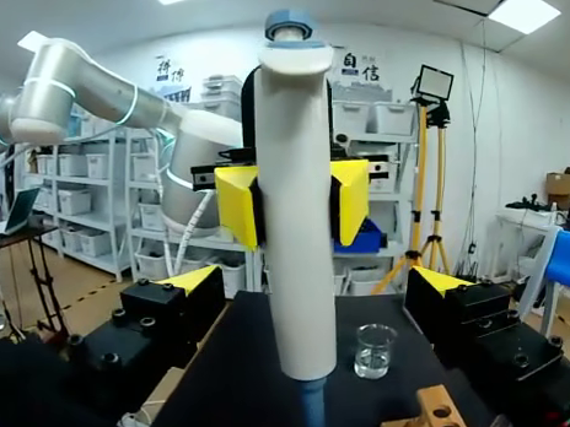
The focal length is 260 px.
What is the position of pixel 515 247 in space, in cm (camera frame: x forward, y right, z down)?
(197.3, 245.2, 48.1)

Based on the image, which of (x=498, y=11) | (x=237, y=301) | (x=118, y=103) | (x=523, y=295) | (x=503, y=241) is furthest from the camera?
(x=503, y=241)

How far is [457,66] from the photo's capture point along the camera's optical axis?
1.911 m

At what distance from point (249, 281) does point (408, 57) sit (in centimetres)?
251.4

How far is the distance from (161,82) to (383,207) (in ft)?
8.668

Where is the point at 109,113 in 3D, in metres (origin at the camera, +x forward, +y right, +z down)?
(0.452, -0.402, -0.203)

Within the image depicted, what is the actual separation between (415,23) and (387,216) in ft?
6.451

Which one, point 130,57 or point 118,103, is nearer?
point 118,103

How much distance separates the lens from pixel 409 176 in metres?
2.037

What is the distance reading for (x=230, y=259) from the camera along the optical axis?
2.213 meters

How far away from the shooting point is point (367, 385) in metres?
0.339

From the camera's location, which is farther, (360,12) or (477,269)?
(477,269)

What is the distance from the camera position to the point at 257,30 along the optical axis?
2.137 metres

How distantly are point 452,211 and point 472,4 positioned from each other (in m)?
2.008

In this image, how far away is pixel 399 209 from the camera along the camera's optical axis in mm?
2133

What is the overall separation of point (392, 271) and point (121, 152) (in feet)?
9.191

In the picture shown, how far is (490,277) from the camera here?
1989 millimetres

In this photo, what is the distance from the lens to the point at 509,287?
1.789 metres

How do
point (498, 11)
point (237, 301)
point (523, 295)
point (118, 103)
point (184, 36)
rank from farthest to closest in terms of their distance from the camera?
point (184, 36)
point (498, 11)
point (237, 301)
point (118, 103)
point (523, 295)

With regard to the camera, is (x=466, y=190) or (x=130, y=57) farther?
(x=130, y=57)

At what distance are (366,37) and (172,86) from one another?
206.8 cm

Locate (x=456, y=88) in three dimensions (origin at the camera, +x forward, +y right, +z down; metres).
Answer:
(1.956, 1.706, -1.217)

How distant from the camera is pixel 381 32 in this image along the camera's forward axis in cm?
197.7
